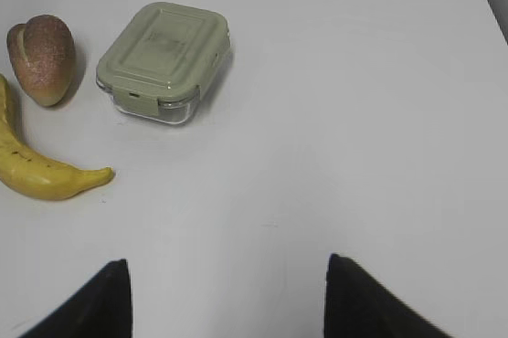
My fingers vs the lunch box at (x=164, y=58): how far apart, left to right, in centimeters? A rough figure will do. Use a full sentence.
To line the gripper up with the lunch box at (x=164, y=58), it needs to move 5 cm to the left.
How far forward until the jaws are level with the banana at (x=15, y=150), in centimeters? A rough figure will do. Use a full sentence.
Projected onto the approach axis, the distance from the fingertips to the banana at (x=15, y=150) comes to 28 cm.
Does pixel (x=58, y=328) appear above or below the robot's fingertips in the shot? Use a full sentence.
In the shot, pixel (x=58, y=328) is below the robot's fingertips.
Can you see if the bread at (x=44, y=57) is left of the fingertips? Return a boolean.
true
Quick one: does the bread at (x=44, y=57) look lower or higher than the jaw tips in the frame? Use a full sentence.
In the frame, the bread at (x=44, y=57) appears higher than the jaw tips.
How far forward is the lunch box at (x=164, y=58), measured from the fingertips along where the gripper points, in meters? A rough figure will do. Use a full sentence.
Counting only the direction the gripper points, the lunch box at (x=164, y=58) is ahead of the jaw tips by 0.35 m.
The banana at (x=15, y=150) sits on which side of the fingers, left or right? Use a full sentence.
The banana at (x=15, y=150) lies to the gripper's left.
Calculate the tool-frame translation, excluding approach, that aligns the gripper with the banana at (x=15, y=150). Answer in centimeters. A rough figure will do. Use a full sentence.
In the gripper's own frame, pointing the fingers straight at the banana at (x=15, y=150) calls for a shift of 18 cm to the left and 5 cm down.
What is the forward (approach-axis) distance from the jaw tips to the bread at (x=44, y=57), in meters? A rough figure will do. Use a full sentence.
In the pointing direction, the distance still to close between the jaws and the bread at (x=44, y=57) is 0.36 m.
